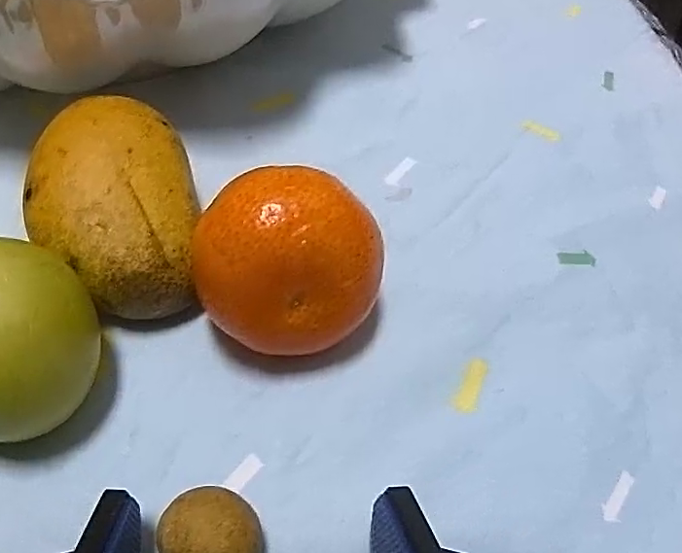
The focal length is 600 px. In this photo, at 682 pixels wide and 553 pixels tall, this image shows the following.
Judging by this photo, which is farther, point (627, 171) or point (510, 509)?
point (627, 171)

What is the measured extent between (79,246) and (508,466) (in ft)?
0.387

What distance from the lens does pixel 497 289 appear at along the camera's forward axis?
168mm

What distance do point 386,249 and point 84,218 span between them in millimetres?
84

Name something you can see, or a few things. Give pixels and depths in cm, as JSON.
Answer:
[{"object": "small brown longan", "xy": [210, 542], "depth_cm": 10.5}, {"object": "light blue cloth", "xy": [588, 406], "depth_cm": 14.9}]

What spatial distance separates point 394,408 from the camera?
14.5 centimetres

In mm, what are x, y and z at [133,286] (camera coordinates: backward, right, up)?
(-139, -50, -2)

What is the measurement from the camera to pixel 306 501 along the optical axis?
0.423 feet

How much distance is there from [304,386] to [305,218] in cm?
4.4

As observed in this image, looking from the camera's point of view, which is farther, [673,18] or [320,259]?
[673,18]

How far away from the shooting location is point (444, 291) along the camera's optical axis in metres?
0.166

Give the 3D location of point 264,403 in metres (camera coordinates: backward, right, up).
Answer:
(-0.142, -0.018, -0.031)

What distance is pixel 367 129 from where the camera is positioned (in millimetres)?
205

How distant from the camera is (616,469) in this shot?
0.139 metres

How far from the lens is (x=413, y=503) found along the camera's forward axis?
0.106 meters

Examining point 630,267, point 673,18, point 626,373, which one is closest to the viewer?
point 626,373

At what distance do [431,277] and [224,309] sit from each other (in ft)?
0.208

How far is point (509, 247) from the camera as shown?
177 mm
